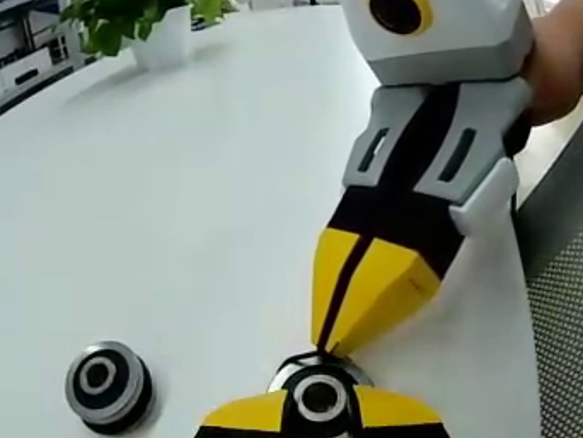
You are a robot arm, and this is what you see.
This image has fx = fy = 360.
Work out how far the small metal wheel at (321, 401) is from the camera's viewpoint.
12.6cm
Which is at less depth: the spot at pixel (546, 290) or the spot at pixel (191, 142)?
the spot at pixel (546, 290)
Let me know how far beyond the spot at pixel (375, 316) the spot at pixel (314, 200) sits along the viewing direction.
13.0cm
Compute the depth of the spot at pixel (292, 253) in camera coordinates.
21.1cm
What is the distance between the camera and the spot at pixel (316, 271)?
14.5cm
